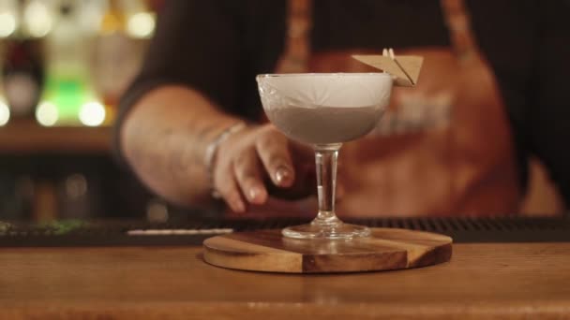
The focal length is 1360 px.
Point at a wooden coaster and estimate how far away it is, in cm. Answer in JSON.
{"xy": [327, 251], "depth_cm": 99.1}
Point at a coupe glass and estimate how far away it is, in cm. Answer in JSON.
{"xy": [324, 129], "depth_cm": 106.8}
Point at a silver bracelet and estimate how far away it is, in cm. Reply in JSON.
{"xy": [214, 151], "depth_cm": 135.4}
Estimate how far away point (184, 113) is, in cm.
159.3
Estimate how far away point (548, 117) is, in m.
1.799
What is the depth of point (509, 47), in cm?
180.9
